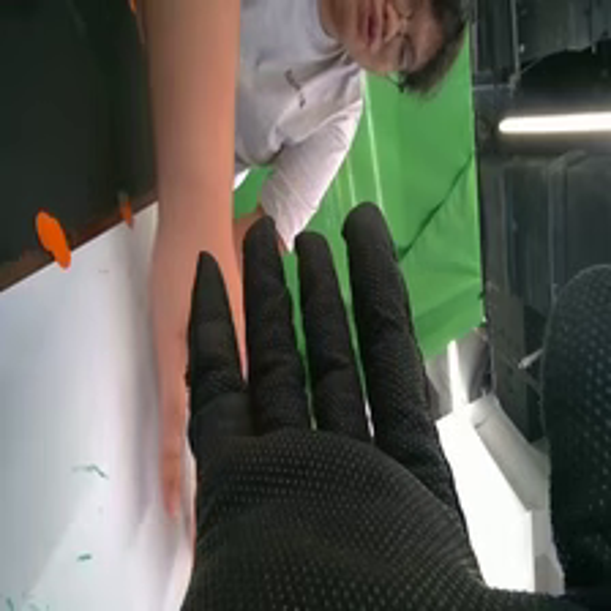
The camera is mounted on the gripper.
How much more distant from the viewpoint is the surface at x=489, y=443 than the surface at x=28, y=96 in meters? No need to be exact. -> approx. 3.0m
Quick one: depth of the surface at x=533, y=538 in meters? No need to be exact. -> approx. 2.6m
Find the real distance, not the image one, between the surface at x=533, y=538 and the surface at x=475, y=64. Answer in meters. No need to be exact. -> approx. 2.3m
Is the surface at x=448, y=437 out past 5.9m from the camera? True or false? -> false
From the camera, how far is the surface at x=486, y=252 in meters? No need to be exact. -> approx. 2.7m
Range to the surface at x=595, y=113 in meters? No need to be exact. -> approx. 1.6m
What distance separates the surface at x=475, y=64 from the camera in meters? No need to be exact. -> approx. 2.4m
